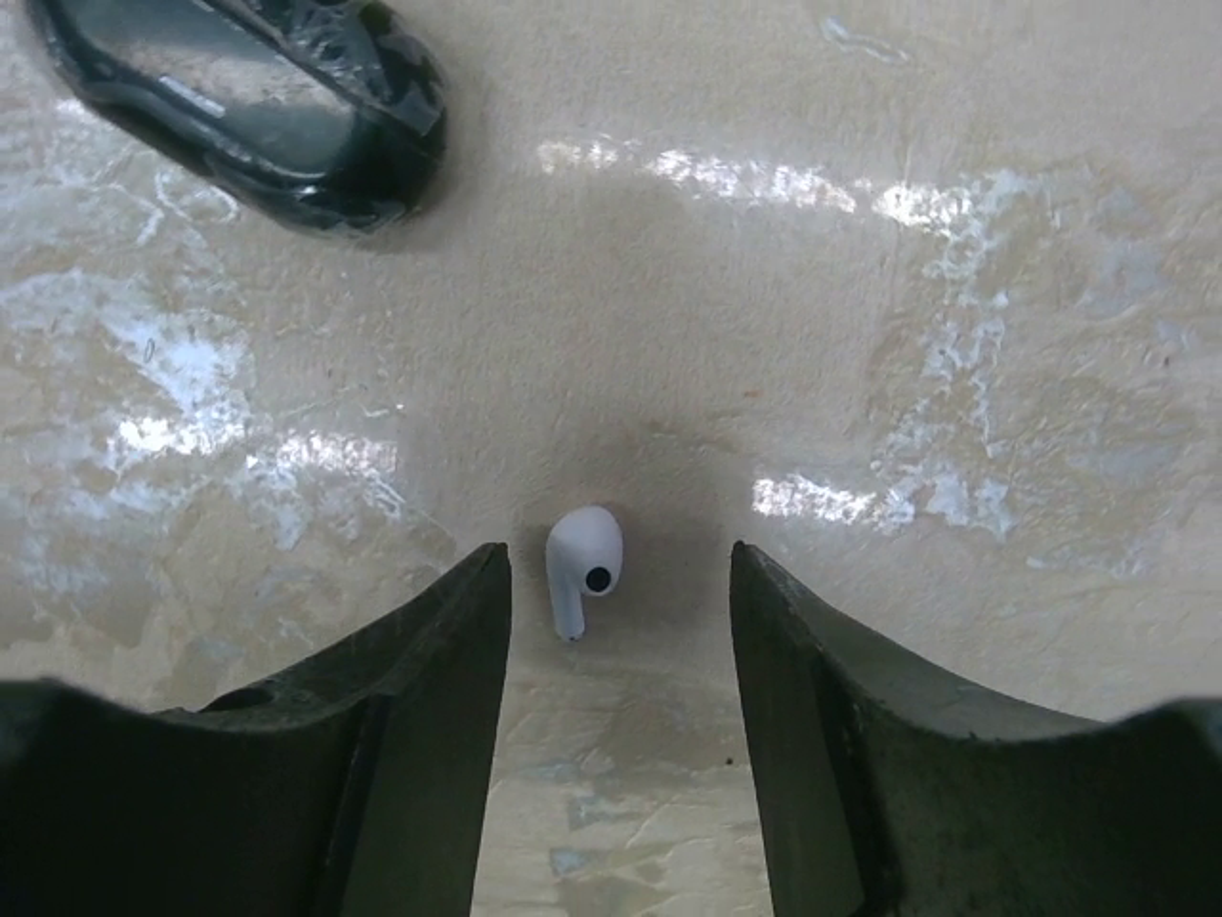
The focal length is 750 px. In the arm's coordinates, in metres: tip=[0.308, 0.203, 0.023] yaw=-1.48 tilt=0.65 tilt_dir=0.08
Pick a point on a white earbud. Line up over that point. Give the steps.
White earbud: at (587, 539)
Spot straight below the gripper: (618, 560)
Offset right in the picture ≈ -0.007 m
Offset up in the picture ≈ 0.004 m
Picture right, in the arm's axes = (cos(yaw), sin(yaw)) = (cos(-1.48), sin(-1.48)) = (0.091, -0.996)
Picture up, in the arm's axes = (-sin(yaw), cos(yaw)) = (0.996, 0.091)
Move = offset right * picture right + offset up * picture up = -0.007 * (0.091, -0.996) + 0.004 * (0.996, 0.091) = (0.003, 0.007) m
New position = tip + move = (0.308, 0.203) + (0.003, 0.007) = (0.311, 0.210) m
Distance to move = sqrt(0.003^2 + 0.007^2) = 0.008 m
Lined up before the move (within 0.02 m)? 0.008 < 0.02, so yes
